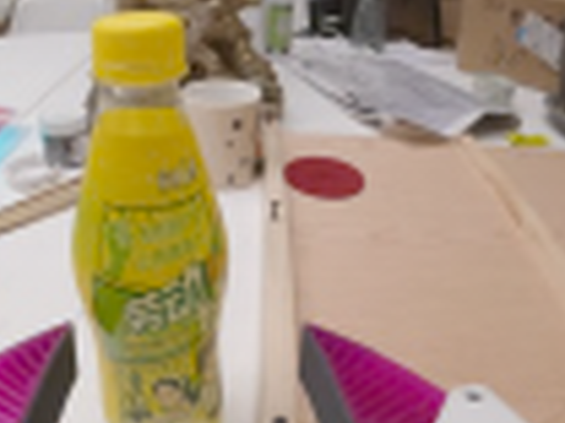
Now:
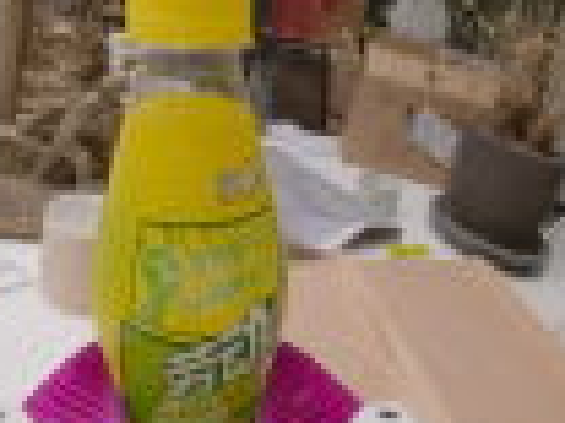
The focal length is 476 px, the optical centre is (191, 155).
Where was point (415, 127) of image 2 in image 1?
[522, 31]
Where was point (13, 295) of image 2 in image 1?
hidden
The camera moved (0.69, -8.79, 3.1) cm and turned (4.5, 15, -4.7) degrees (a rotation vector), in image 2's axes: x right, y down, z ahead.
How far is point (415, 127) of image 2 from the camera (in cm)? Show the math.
In image 1: (522, 31)
Lens distortion: too large to triangulate
Depth by eye ~ 98.0 cm
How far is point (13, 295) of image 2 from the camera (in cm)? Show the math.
In image 1: hidden, so can't triangulate
Depth by eye ~ 44.9 cm
